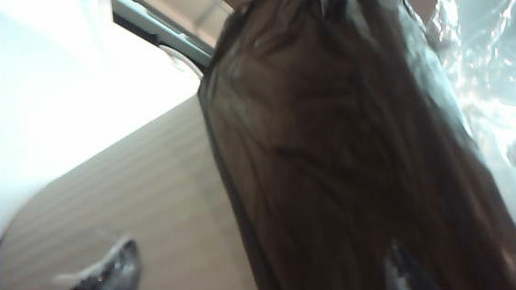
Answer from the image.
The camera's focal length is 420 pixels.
Q1. tcp to the black garbage bag at (346,156) along the approach axis, how far
[centimetres] Format: JSON
A1. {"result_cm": 4.8}

Q2. How much do the fingers need to go left or right to get in line with the black garbage bag at (346,156)? [centimetres] Format: JSON Count right as positive.
A2. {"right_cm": 2.4}

